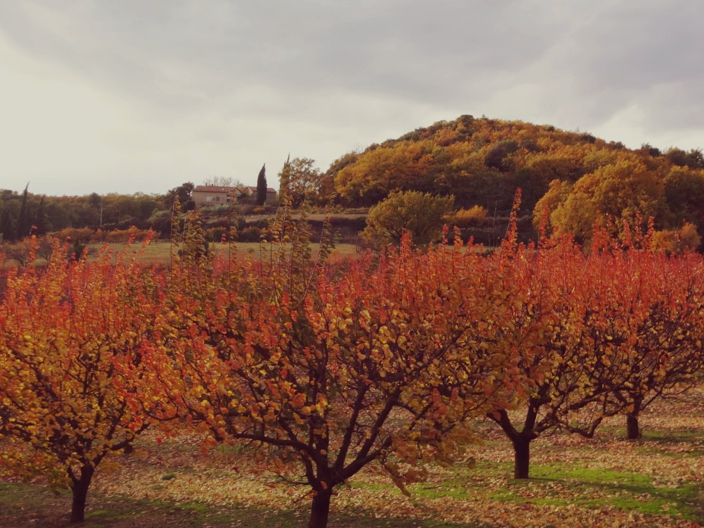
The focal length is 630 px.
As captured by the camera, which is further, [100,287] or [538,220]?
[538,220]

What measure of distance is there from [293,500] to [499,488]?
6.31 m

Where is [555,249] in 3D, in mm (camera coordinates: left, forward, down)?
(-8009, 24671, -551)

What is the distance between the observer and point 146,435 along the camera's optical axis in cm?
3057

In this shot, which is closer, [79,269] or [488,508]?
[488,508]

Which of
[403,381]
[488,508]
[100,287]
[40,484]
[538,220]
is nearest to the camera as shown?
[403,381]

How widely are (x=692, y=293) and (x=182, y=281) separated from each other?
19398 millimetres

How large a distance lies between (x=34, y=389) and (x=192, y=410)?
7.04 meters

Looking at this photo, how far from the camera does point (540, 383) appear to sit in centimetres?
1538

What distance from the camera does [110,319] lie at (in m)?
18.3

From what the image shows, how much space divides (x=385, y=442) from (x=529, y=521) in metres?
4.83

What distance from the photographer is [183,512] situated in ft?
64.0

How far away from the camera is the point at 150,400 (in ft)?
44.6

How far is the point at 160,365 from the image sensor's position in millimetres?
13521

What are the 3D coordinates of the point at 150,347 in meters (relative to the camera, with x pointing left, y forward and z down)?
(4.52, 14.31, 1.90)

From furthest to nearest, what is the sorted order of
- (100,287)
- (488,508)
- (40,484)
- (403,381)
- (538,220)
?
(538,220) > (40,484) > (100,287) > (488,508) > (403,381)

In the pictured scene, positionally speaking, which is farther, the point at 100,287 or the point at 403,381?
the point at 100,287

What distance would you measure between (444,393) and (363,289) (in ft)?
16.8

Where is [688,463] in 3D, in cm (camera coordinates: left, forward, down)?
(-1065, 1941, 631)

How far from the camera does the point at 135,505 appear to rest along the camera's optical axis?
826 inches

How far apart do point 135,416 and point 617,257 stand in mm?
18703

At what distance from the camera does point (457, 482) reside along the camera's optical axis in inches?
790

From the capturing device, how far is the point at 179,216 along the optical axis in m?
18.0
